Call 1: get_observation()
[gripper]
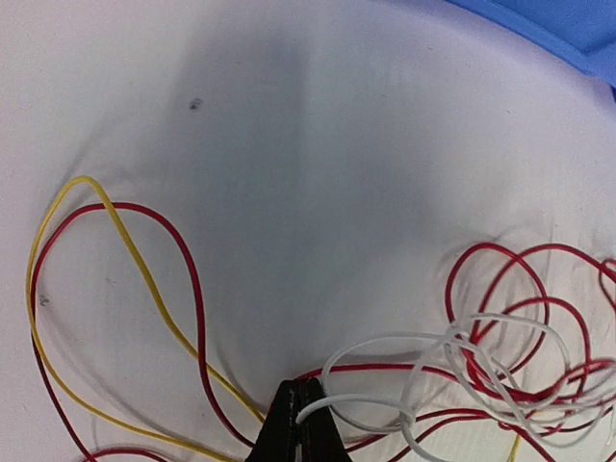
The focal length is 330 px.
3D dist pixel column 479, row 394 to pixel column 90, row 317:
13.9 cm
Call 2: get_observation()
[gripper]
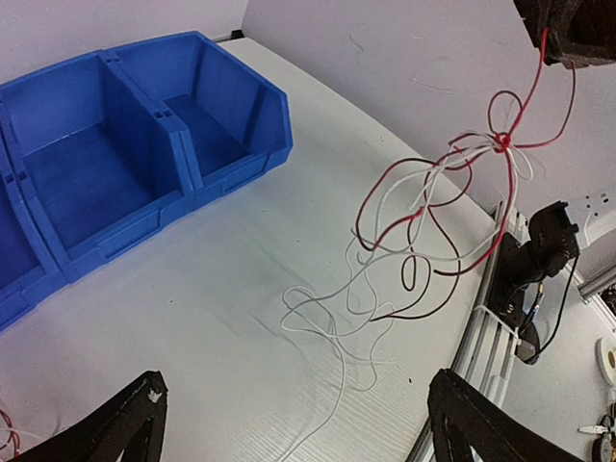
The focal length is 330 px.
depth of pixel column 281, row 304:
34.1 cm
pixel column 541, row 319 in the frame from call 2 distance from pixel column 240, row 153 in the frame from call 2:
57.1 cm
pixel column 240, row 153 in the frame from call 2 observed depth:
44.8 cm
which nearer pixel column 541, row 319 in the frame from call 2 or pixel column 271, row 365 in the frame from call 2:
pixel column 271, row 365 in the frame from call 2
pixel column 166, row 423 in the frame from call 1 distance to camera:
9.3 cm
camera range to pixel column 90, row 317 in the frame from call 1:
9.1 cm
